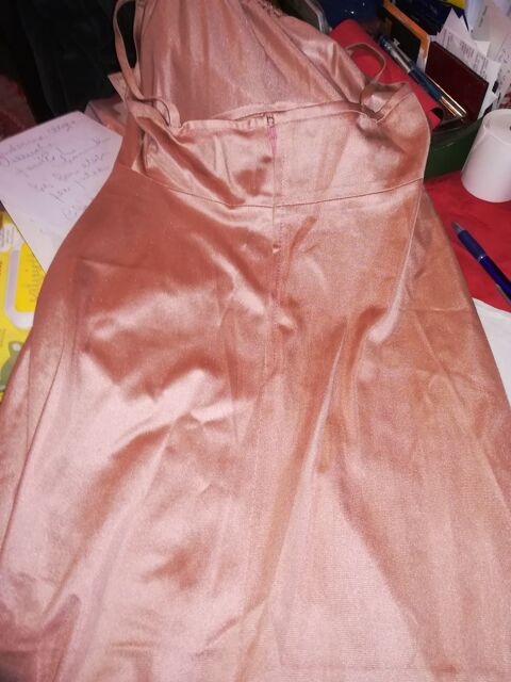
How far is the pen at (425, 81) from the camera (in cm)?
57.8
